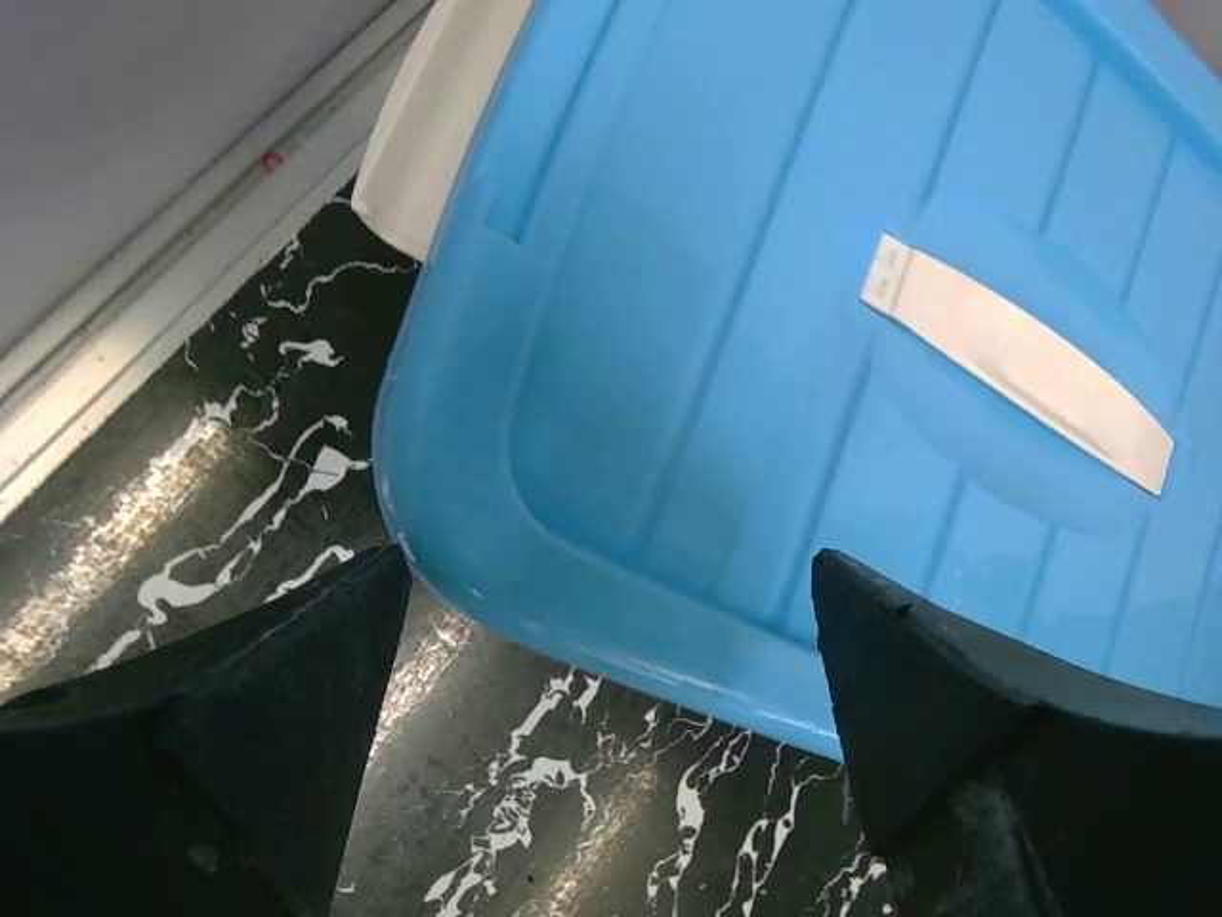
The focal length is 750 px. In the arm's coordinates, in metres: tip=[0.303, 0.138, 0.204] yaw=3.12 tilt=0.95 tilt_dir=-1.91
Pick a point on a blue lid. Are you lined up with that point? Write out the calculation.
Blue lid: at (652, 402)
Spot straight below the gripper: (600, 561)
Offset right in the picture ≈ 0.014 m
Offset up in the picture ≈ 0.033 m
Picture right, in the arm's axes = (cos(yaw), sin(yaw)) = (cos(3.12), sin(3.12)) = (-1.000, 0.022)
Picture up, in the arm's axes = (-sin(yaw), cos(yaw)) = (-0.022, -1.000)
Move = offset right × picture right + offset up × picture up = 0.014 × (-1.000, 0.022) + 0.033 × (-0.022, -1.000) = (-0.015, -0.033) m
New position = tip + move = (0.303, 0.138) + (-0.015, -0.033) = (0.288, 0.105) m
Distance to move = √((-0.015)² + (-0.033)²) = 0.036 m
Lined up (within 0.02 m)? 0.036 ≥ 0.02, so no
